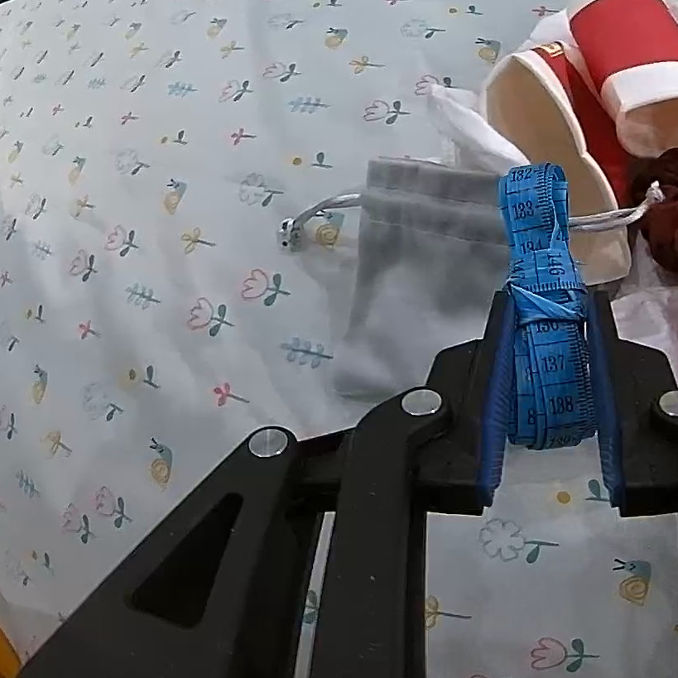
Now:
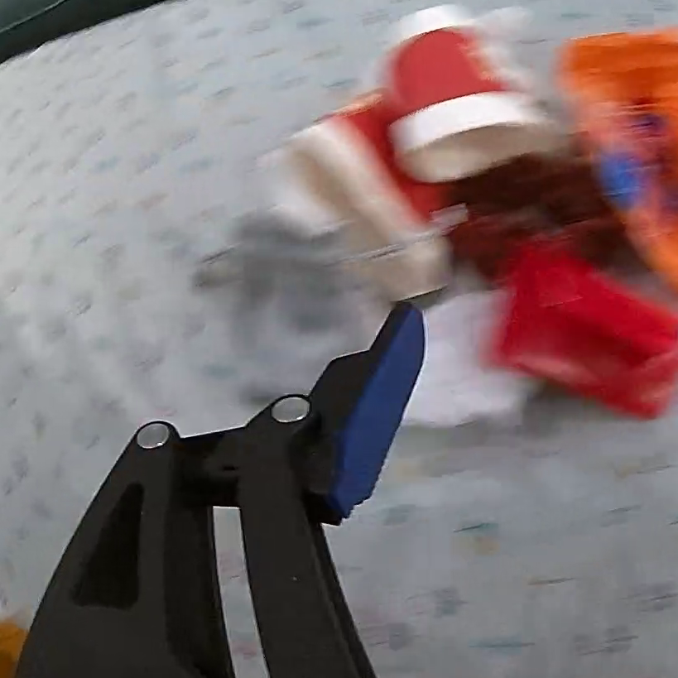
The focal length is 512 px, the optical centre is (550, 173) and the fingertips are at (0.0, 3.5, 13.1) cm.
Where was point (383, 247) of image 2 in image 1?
[603, 213]
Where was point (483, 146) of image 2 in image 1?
[671, 125]
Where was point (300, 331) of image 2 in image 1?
[439, 311]
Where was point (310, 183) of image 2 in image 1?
[512, 126]
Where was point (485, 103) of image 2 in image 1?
out of view
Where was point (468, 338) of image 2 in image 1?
[667, 334]
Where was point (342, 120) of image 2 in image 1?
[544, 62]
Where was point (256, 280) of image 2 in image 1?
[374, 244]
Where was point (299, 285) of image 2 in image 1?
[447, 254]
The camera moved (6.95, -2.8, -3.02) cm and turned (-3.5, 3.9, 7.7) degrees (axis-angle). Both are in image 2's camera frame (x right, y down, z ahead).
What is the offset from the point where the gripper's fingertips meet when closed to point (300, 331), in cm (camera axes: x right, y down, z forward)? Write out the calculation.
In image 1: (439, 311)
Lens distortion: too large to triangulate
Depth ≈ 20.2 cm
Right of the camera ≈ -11.2 cm
Down from the camera ≈ 7.1 cm
From the fingertips = (right, down, depth) - fingertips = (-11.2, 7.1, 20.2) - (0.0, 3.5, 13.1) = (-11.2, 3.6, 7.1) cm
Between the fingers? no
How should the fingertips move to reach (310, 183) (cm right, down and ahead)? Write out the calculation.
In image 1: (512, 126)
Lens distortion: too large to triangulate
Depth ≈ 18.9 cm
Right of the camera ≈ -9.6 cm
Down from the camera ≈ 0.4 cm
From the fingertips = (right, down, depth) - fingertips = (-9.6, 0.4, 18.9) - (0.0, 3.5, 13.1) = (-9.6, -3.1, 5.8) cm
Between the fingers? no
